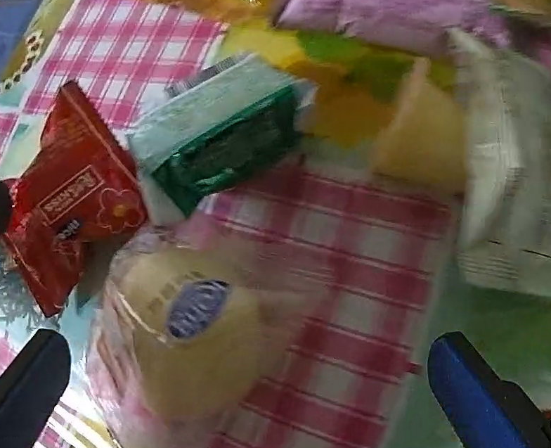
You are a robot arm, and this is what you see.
Guess how far the spot at pixel [432, 316] is from the lens. Use m. Return JSON.
Answer:
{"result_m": 0.142}
how far the spot at pixel [310, 202] from the spot at pixel [104, 318]
Use m. Return JSON.
Answer:
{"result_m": 0.087}
Would you say the spot at pixel [104, 318] is behind the spot at pixel [310, 202], depth-wise, from the camera's view? Return JSON.
Answer:
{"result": false}
How far is the spot at pixel [190, 378] from where the picture was taken (m)? Return JSON.
Answer:
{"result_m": 0.111}
Let me know the depth of the spot at pixel [344, 262]. Use m. Return JSON.
Answer:
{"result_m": 0.156}
